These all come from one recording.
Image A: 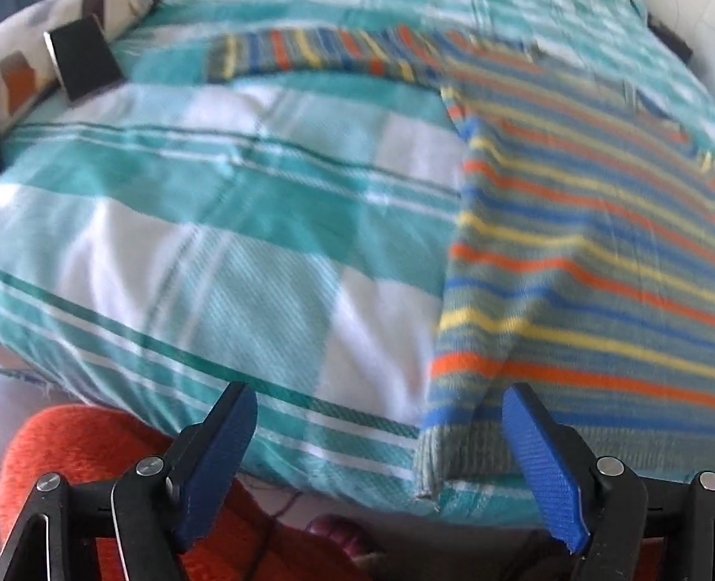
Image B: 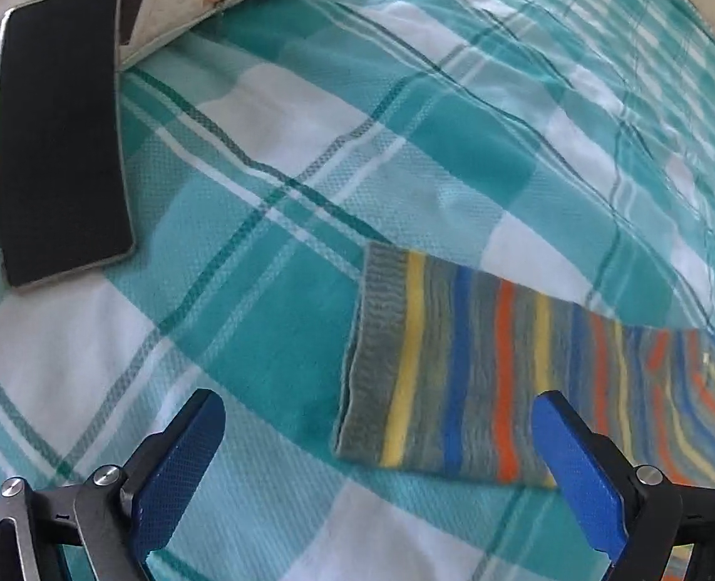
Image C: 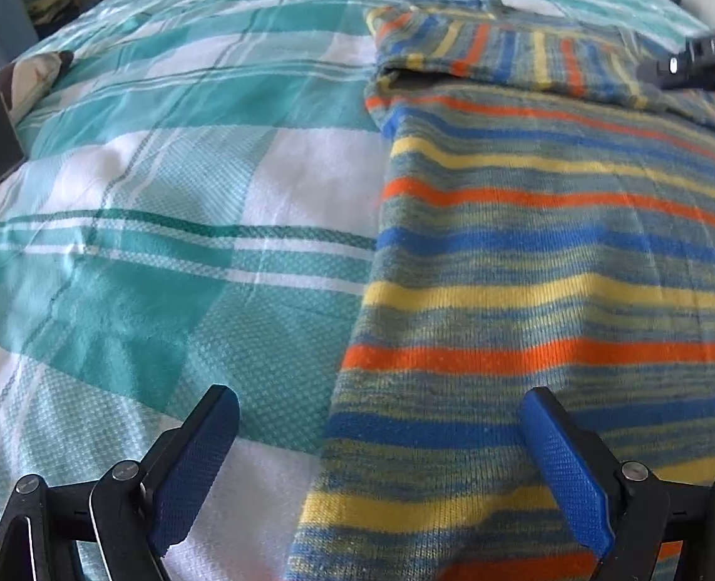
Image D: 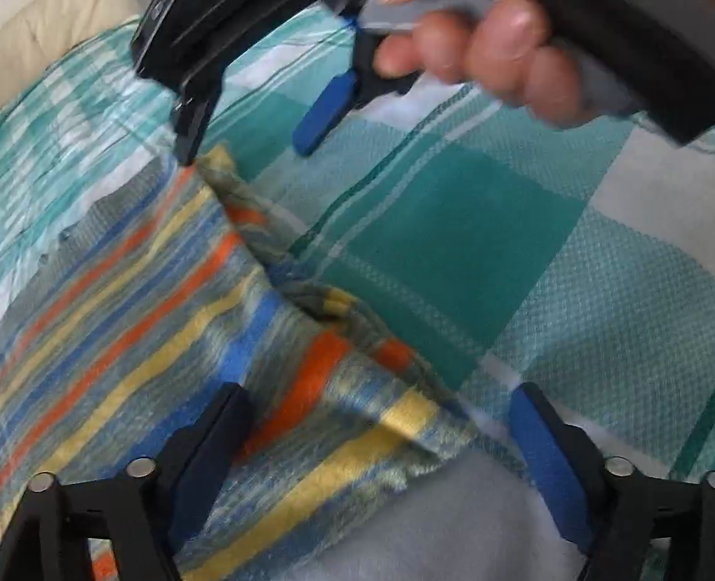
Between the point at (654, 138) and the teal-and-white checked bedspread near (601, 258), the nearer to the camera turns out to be the teal-and-white checked bedspread near (601, 258).
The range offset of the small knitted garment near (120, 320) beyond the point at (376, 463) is 6.9 centimetres.
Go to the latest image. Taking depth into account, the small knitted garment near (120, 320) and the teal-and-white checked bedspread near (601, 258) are 21.7 centimetres apart.
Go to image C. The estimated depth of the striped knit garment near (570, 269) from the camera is 14.0 centimetres.
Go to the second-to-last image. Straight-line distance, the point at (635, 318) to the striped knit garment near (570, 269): 3.5 centimetres.
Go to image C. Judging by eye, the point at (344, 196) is 17.8 centimetres from the camera.
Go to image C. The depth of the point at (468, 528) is 8.9 centimetres.
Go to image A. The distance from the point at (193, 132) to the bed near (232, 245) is 13.3 centimetres.
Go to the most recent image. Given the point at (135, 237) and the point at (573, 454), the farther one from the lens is the point at (135, 237).
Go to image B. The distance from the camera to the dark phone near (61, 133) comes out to 13.3 centimetres.
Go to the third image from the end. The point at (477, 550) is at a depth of 14.2 centimetres.
